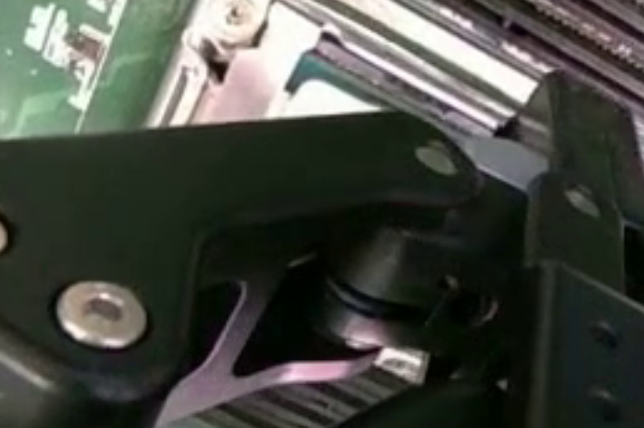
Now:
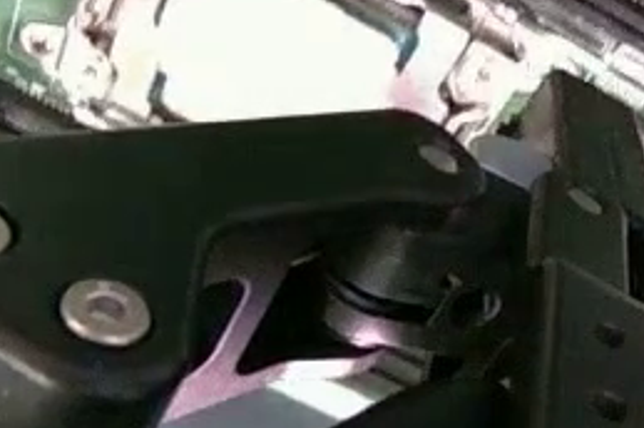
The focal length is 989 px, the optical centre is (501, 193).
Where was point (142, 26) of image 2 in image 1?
hidden
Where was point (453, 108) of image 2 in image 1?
hidden
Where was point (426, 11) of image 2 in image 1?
hidden
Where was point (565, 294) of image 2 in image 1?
on the gripper
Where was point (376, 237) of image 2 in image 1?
on the gripper
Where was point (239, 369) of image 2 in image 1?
on the gripper
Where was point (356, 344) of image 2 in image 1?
on the gripper
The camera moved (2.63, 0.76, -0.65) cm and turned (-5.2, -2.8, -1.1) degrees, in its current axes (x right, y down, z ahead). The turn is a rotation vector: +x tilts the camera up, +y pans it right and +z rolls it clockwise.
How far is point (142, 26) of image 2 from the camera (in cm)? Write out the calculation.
In image 1: hidden, so can't triangulate
Depth by eye ~ 19.6 cm
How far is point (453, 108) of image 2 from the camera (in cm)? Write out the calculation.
In image 1: hidden, so can't triangulate
Depth by eye ~ 20.0 cm
